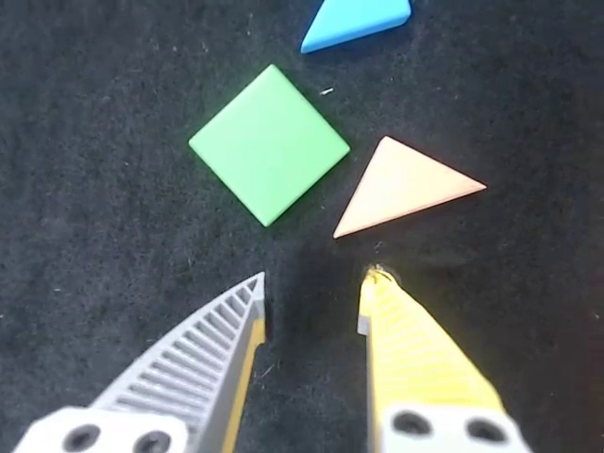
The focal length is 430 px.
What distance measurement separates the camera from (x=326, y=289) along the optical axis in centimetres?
14.1

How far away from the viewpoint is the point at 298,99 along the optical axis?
0.415ft

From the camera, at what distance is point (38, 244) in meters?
0.140

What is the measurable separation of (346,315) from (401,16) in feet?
0.308

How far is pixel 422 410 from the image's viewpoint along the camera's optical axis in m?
0.070

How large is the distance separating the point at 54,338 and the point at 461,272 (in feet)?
0.444

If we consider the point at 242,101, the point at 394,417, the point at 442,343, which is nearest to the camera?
the point at 394,417

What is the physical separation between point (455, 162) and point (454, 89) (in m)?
0.023

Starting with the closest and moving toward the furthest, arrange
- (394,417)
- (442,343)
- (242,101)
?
(394,417) → (442,343) → (242,101)

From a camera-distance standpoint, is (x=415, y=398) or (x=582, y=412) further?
(x=582, y=412)

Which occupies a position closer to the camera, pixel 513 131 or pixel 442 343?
pixel 442 343

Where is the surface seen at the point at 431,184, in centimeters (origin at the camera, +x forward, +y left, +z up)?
(13.1, -4.3, 1.1)

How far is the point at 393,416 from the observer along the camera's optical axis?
0.070 m

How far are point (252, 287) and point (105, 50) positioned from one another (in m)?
0.088

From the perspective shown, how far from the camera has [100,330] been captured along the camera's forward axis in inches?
5.56

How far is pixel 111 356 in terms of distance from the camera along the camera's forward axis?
14.2cm

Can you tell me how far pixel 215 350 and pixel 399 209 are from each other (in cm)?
6.9

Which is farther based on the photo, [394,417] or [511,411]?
[511,411]

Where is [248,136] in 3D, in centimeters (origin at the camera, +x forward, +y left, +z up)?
(12.9, 1.3, 2.5)

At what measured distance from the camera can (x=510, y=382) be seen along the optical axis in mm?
143

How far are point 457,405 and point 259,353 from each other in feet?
0.255

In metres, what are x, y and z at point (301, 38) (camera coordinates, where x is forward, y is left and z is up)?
(0.137, -0.003, 0.058)

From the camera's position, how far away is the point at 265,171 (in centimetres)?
12.9
